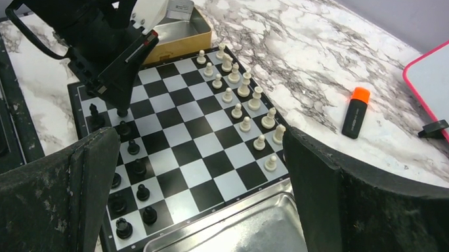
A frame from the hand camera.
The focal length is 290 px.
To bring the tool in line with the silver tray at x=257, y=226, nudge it right.
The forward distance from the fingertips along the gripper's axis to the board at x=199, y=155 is ten centimetres.
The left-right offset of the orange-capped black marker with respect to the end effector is twenty-six centimetres to the right.
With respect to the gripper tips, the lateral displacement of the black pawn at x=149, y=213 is six centimetres to the left.
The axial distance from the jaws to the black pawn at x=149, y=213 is two centimetres.
